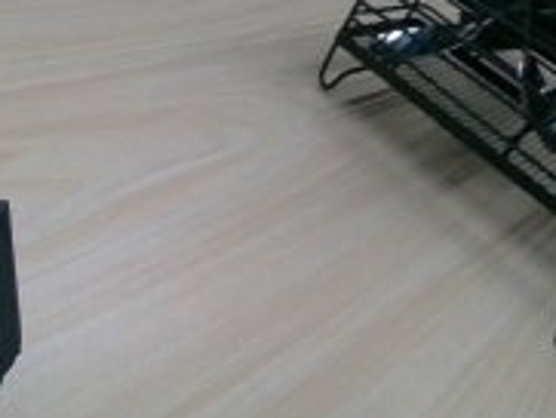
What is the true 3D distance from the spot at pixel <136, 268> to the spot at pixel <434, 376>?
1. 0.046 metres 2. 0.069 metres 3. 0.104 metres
3
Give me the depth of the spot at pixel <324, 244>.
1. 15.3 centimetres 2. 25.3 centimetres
2
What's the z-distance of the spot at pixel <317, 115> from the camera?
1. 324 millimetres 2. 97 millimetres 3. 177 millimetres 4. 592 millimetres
1
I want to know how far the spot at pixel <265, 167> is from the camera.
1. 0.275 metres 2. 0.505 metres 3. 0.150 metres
1
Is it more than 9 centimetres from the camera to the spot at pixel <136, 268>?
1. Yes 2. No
1
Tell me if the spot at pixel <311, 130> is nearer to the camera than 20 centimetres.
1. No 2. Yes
1
